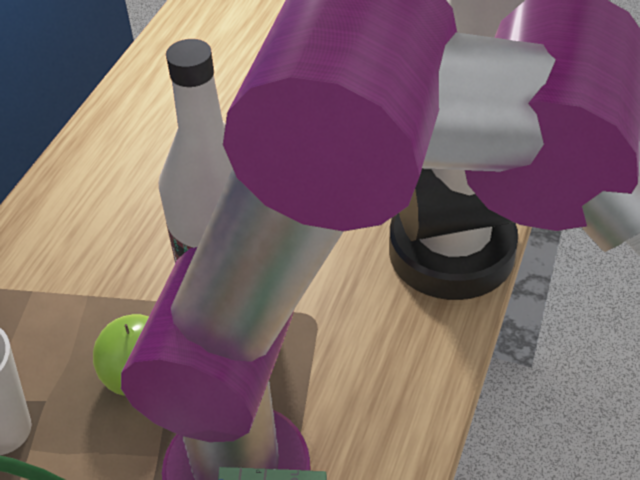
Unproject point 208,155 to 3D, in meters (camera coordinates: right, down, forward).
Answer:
(-0.078, -0.059, 0.678)

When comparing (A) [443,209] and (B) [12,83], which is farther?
(B) [12,83]

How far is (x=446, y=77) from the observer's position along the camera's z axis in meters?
0.426

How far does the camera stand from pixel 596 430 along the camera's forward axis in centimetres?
172.3

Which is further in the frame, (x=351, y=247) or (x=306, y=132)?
(x=351, y=247)

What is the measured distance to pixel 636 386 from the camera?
5.845 feet

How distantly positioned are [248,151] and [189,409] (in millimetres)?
233

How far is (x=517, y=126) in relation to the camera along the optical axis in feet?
1.489

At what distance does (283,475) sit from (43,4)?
96.7cm

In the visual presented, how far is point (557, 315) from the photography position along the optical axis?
1897 millimetres

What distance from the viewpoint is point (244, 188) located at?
1.539ft

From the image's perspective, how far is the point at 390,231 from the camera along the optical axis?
0.889 meters

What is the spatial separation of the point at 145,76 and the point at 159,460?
1.628 ft

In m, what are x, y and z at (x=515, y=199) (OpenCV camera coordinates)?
(0.100, -0.021, 0.499)

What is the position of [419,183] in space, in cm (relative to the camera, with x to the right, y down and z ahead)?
(8.1, -4.6, 79.1)

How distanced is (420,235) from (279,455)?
21.9 cm

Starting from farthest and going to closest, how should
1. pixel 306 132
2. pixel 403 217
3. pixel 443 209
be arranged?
pixel 403 217 > pixel 443 209 > pixel 306 132

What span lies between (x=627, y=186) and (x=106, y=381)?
1.538 ft

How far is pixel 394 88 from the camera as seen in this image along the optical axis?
0.388 meters

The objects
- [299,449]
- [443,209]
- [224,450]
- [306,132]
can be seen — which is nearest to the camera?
[306,132]

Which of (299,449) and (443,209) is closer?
(299,449)

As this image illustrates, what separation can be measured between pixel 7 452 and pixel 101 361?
0.106 meters

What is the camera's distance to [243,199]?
1.550 feet
